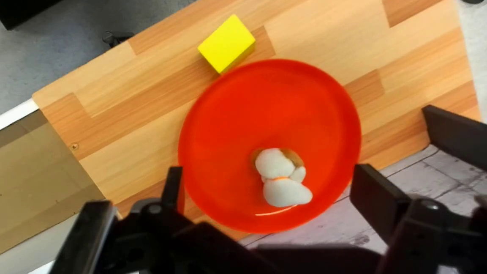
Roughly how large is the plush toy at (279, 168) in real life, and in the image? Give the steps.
Physical span ≈ 5.7 cm
Edges: (274, 148), (290, 205)
Span in pixels = √((290 - 274)² + (205 - 148)²) = 59 px
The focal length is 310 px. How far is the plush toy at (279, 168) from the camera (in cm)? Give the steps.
Distance = focal length · physical span / span in pixels = 310 · 5.7 / 59 = 29.9 cm
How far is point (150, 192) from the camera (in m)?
0.34
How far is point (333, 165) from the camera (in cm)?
33.8
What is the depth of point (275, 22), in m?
0.29
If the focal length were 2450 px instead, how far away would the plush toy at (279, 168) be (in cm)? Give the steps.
Distance = focal length · physical span / span in pixels = 2450 · 5.7 / 59 = 236.7 cm
